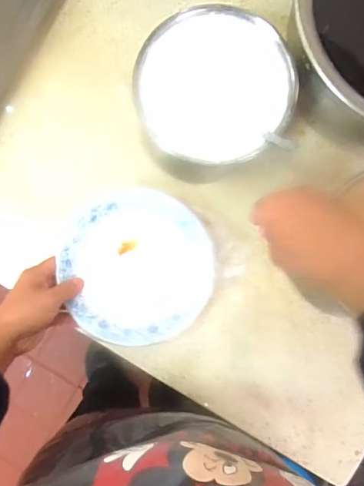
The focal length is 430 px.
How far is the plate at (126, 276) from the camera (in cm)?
47.1
